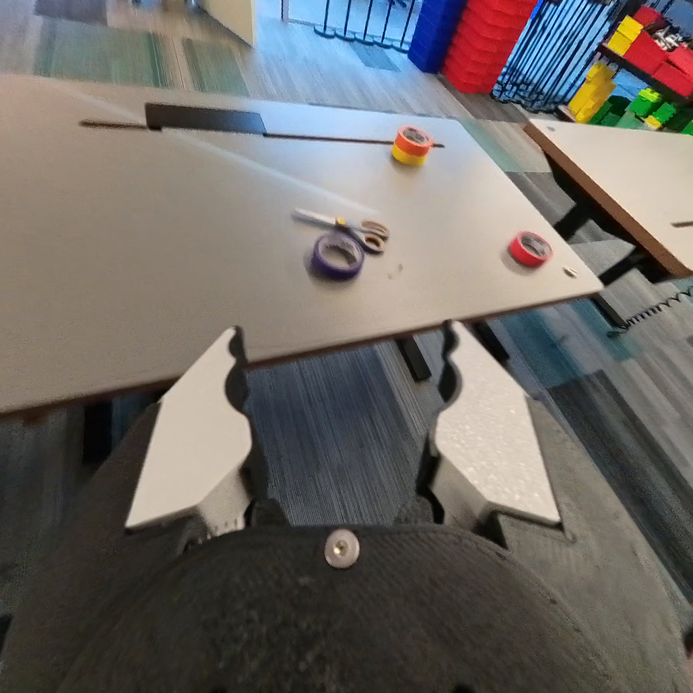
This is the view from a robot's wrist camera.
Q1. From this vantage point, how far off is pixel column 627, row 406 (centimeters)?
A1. Approximately 155.3 cm.

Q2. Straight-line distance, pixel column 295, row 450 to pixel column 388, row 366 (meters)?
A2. They're about 0.554 m apart.

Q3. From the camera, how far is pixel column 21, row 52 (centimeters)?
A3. About 188.7 cm.

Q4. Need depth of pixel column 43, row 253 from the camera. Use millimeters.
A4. Its depth is about 428 mm.

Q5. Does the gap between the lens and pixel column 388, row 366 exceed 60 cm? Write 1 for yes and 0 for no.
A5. 1

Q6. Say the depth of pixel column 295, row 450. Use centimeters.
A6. About 108.2 cm from the camera.

